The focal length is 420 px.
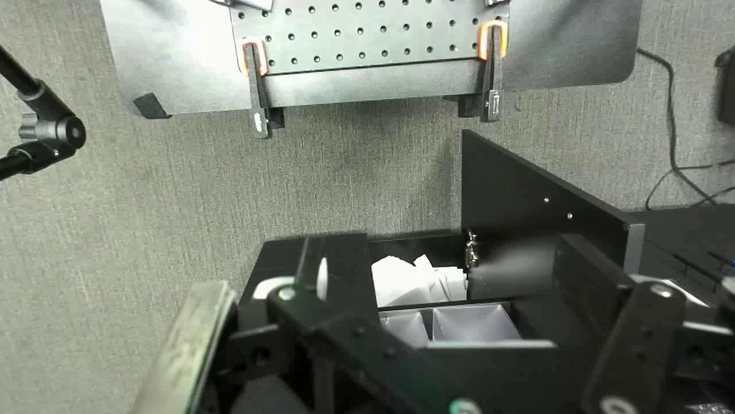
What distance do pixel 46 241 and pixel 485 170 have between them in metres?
1.357

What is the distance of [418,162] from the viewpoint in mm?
1311

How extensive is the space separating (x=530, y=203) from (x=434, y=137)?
563 millimetres

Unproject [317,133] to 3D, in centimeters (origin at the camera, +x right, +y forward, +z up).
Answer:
(-14.8, 127.5, 22.5)

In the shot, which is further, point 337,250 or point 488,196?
point 337,250

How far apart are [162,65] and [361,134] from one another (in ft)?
2.727

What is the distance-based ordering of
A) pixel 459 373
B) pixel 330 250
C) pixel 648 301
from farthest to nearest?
1. pixel 330 250
2. pixel 648 301
3. pixel 459 373

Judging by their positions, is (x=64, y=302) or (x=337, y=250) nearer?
(x=337, y=250)

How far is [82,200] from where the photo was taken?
1303mm

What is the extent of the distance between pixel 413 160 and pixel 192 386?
1.255m

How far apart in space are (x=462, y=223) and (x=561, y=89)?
495 mm

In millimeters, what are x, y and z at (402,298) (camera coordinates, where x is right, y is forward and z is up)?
(93, 1102, -236)

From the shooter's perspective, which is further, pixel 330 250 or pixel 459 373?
pixel 330 250

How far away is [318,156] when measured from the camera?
4.256 feet

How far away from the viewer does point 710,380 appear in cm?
11.3

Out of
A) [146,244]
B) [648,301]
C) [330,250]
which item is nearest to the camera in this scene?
[648,301]

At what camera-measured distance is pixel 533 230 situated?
772 mm

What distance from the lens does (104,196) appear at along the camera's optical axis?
1.305 metres

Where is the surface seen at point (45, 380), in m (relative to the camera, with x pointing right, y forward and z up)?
(-1.153, 1.515, -0.622)

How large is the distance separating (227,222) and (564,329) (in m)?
1.030

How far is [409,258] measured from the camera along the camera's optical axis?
4.103 ft

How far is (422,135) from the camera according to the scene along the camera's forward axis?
1.286m

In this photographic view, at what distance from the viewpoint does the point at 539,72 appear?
49.2cm
